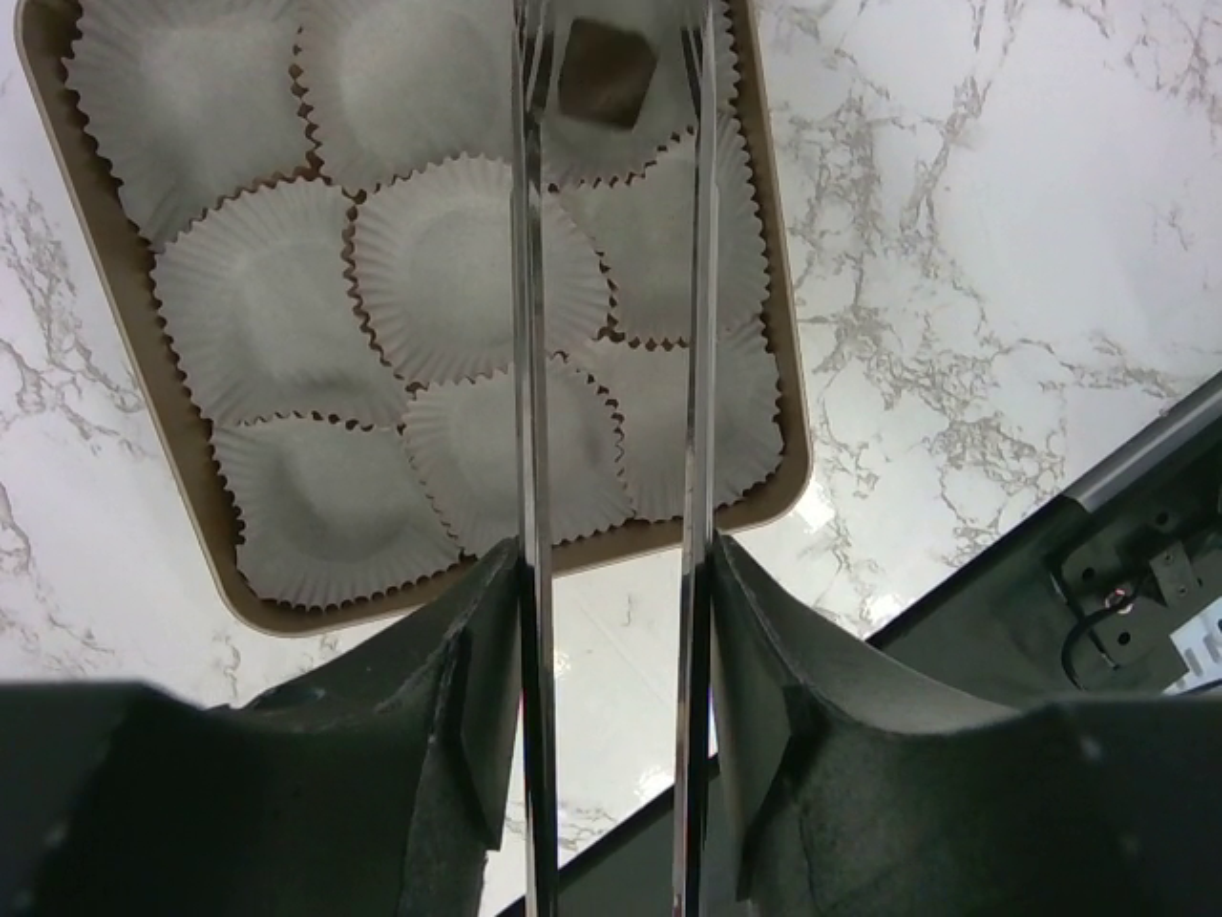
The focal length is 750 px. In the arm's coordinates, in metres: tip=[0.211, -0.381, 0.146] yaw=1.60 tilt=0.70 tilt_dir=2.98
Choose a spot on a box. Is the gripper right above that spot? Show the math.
Box: at (184, 453)
Going straight down, the gripper lands at: (565, 457)
Offset right in the image ≈ -0.112 m
Offset up in the image ≈ 0.008 m
Image right, in the arm's axes = (cos(yaw), sin(yaw)) = (cos(1.60), sin(1.60)) = (-0.029, 1.000)
Image up, in the arm's axes = (-sin(yaw), cos(yaw)) = (-1.000, -0.029)
Move = offset right · image right + offset up · image up = -0.112 · (-0.029, 1.000) + 0.008 · (-1.000, -0.029) = (-0.005, -0.112) m
Target = tip + move = (0.211, -0.381) + (-0.005, -0.112) = (0.206, -0.493) m
Distance to move = √((-0.005)² + (-0.112)²) = 0.112 m
Lined up (within 0.02 m)? 0.112 ≥ 0.02, so no
